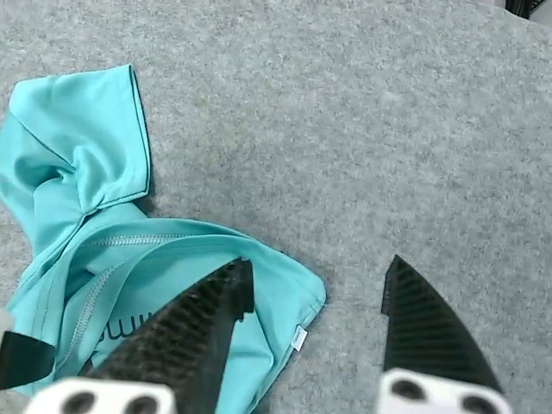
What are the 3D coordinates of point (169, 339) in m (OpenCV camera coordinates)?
(-0.024, 0.033, 0.093)

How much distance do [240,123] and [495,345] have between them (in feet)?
0.828

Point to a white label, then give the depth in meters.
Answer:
(299, 338), 0.285 meters

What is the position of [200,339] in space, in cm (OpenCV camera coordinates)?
(-1.7, 3.3, 9.4)

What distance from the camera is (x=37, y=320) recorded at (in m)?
0.252

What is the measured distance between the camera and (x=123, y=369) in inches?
3.25

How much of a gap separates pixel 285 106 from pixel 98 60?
0.507ft

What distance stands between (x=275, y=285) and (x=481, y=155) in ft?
0.612

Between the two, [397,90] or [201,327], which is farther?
[397,90]

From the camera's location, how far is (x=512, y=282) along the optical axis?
29.2 cm

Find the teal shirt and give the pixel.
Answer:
(172, 250)

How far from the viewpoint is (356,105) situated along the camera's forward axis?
0.309 m

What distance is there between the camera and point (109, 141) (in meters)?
0.310

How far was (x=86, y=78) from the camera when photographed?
31.6cm

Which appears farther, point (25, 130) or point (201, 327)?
point (25, 130)

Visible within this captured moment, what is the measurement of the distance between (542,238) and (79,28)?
1.303 feet

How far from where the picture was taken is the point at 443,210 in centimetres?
29.9

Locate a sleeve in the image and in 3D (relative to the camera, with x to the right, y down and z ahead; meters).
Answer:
(86, 147), at (-0.145, -0.042, 0.309)

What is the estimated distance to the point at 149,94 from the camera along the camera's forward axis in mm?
313

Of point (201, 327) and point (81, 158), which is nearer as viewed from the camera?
point (201, 327)
